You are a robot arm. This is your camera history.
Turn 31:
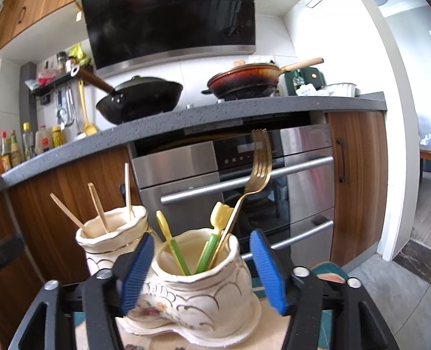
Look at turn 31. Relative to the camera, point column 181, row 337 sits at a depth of 7 in.
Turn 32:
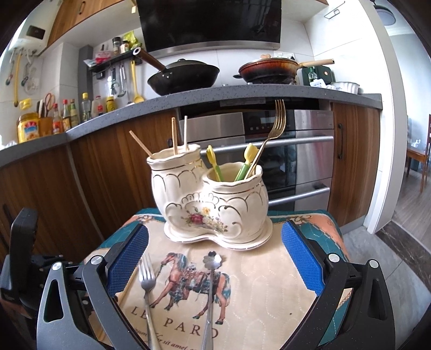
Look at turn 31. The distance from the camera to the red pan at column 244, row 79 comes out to 26 in.
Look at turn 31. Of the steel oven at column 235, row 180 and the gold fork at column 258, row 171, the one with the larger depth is the steel oven.
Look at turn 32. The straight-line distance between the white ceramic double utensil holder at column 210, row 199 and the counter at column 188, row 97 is 14 in.
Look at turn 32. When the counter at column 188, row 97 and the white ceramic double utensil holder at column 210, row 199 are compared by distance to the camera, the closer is the white ceramic double utensil holder.
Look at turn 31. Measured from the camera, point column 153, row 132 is 16 in away.
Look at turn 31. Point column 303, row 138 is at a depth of 21 in.
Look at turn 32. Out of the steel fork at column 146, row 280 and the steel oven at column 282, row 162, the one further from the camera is the steel oven.
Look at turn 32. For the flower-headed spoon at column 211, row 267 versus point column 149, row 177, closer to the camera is the flower-headed spoon at column 211, row 267.
